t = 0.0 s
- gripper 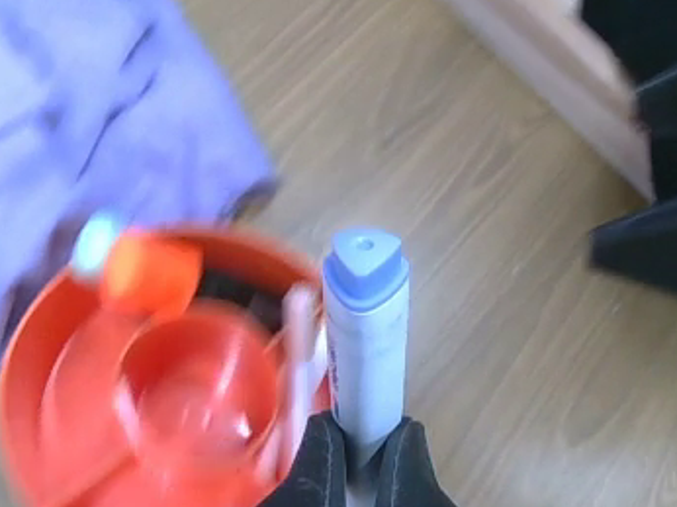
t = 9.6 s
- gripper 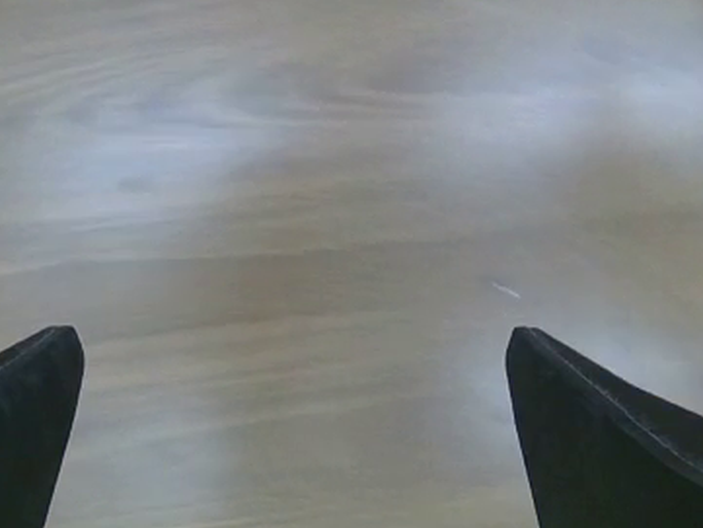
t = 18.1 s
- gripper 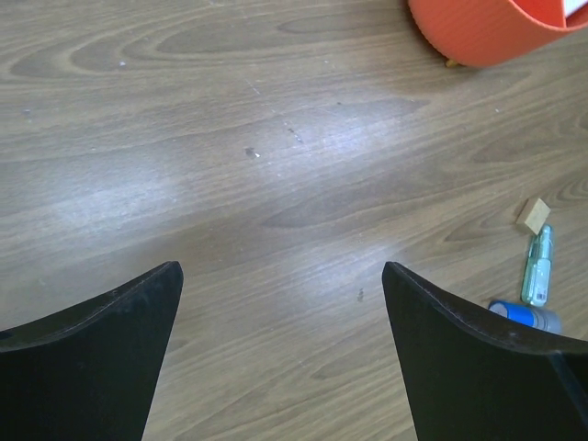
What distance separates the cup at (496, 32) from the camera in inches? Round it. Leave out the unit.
10
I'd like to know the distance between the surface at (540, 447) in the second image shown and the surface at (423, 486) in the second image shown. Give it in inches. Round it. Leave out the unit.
8
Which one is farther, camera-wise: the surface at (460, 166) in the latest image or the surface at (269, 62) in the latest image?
surface at (460, 166) in the latest image
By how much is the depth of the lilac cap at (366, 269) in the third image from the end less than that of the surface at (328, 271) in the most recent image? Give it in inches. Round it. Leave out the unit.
8
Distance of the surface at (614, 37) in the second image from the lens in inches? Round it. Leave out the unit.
13
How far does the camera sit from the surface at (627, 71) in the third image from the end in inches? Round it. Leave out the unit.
18
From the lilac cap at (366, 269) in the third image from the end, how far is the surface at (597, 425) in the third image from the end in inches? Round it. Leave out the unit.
15
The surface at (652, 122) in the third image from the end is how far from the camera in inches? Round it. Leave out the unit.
8
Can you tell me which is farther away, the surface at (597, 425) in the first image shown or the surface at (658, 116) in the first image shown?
surface at (597, 425) in the first image shown
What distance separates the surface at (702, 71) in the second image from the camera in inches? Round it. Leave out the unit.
13
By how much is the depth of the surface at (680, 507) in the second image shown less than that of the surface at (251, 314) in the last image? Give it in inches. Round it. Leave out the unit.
8
